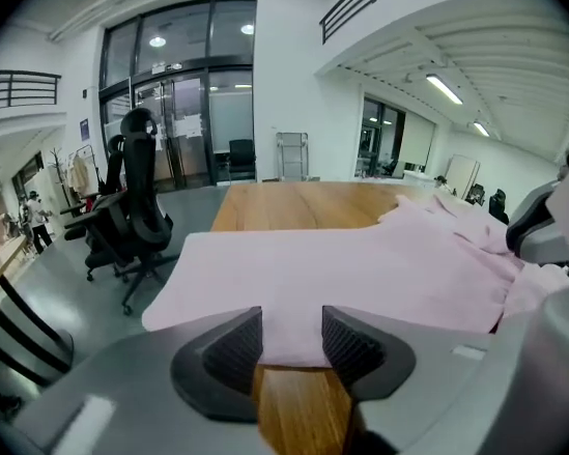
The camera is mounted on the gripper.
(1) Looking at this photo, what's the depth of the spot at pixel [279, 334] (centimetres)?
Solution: 10.0 centimetres
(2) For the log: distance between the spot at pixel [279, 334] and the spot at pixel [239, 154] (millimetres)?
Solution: 3413 millimetres
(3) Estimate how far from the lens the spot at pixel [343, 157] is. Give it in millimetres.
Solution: 3407 millimetres
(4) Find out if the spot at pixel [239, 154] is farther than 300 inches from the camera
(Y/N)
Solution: N
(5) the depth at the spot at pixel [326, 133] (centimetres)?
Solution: 305.8 centimetres
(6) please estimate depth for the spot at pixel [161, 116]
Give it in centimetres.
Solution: 235.5 centimetres
